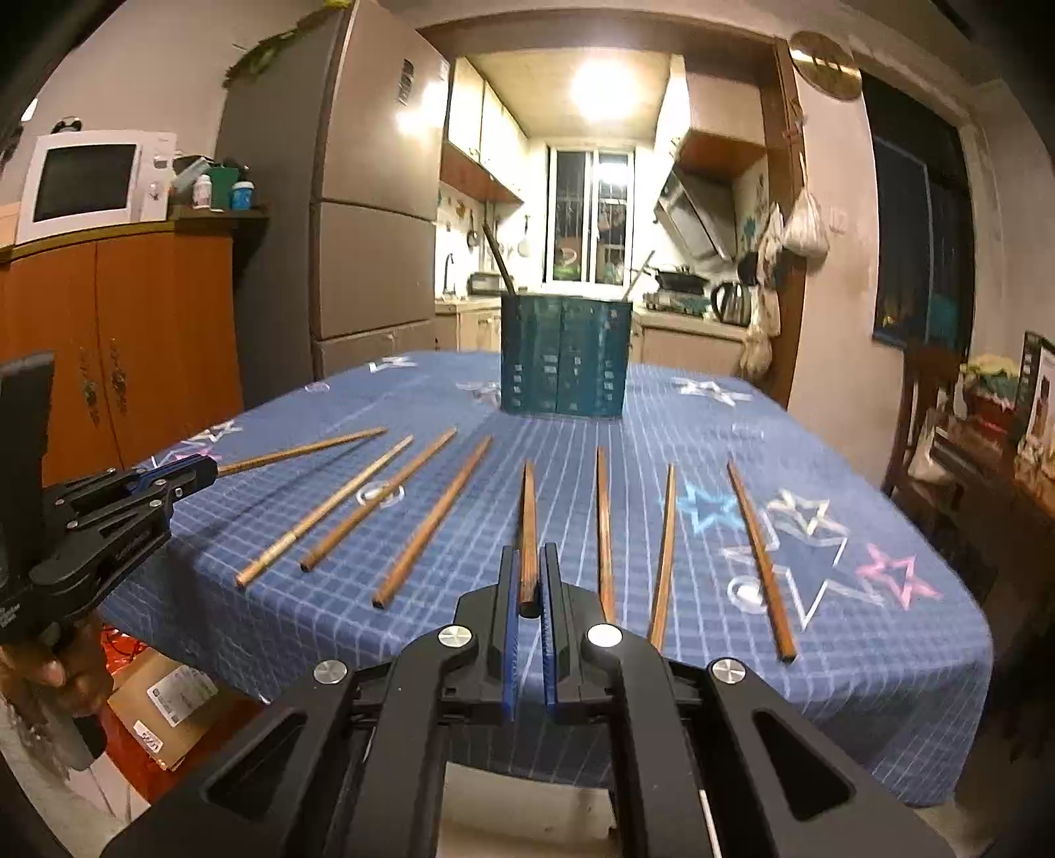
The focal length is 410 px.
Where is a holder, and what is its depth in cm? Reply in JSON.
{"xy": [564, 357], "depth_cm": 43.9}
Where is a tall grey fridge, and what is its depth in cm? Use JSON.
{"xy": [370, 198], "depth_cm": 88.0}
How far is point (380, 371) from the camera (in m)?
0.702
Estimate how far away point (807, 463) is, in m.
0.363
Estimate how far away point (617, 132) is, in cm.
258.9
